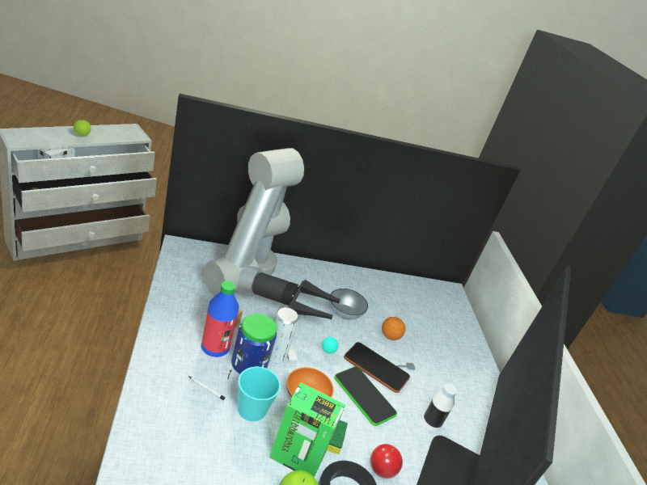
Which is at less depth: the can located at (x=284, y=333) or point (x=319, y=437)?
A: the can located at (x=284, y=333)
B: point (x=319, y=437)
B: point (x=319, y=437)

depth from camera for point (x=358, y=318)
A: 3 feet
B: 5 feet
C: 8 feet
B: 5 feet

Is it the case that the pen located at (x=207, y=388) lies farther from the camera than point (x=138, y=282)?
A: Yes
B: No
B: No

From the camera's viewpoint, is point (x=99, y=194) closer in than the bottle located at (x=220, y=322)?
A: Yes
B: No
B: No

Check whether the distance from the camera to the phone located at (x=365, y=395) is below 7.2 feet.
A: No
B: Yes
B: Yes

